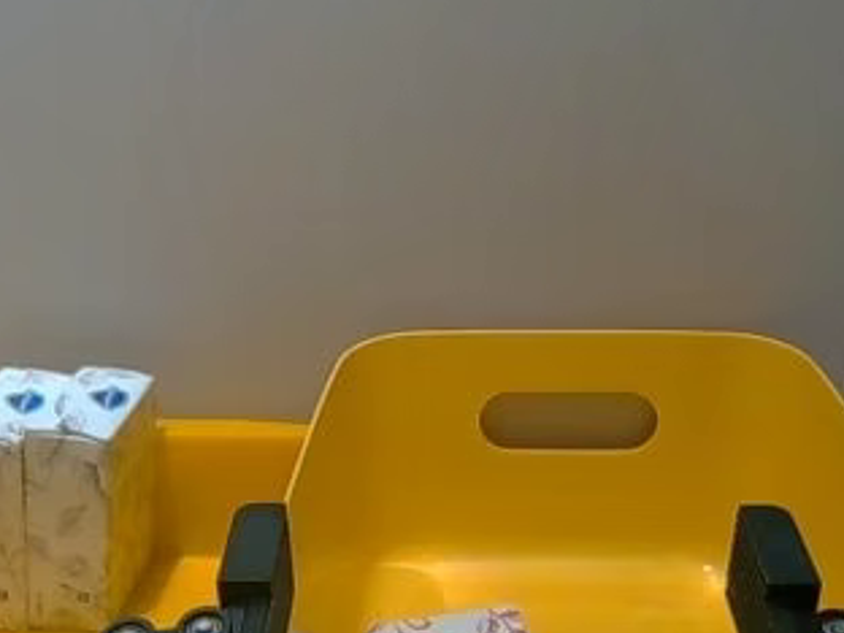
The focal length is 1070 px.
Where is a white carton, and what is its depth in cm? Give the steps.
Location: (93, 455)
Opposite edges: (90, 369), (90, 628)
Apparent span = 628 - 369 = 259 px
Physical span: about 11.2 cm
Depth = focal length * physical span / apparent span = 1070 * 11.2 / 259 = 46.3 cm
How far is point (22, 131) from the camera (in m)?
0.46
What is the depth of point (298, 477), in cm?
36.7
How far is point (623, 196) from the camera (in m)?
0.45
